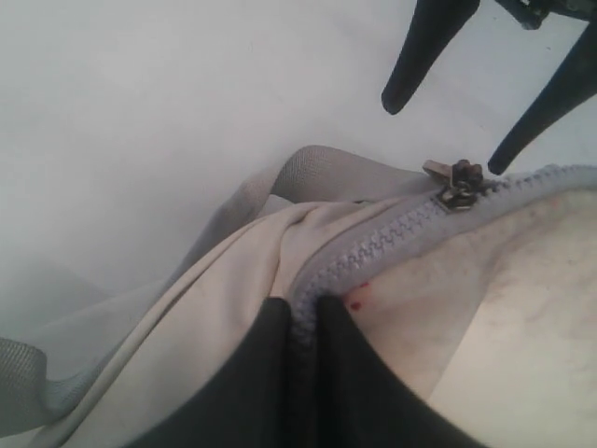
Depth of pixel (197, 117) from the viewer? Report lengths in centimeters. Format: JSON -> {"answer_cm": 33.0}
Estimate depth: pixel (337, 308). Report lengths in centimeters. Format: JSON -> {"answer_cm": 10.7}
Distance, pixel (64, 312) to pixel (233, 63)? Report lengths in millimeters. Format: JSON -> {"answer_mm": 210}
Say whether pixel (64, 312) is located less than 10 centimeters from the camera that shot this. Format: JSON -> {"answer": false}
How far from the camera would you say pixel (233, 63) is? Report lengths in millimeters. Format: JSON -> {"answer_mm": 355}
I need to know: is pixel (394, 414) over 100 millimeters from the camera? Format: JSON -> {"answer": false}
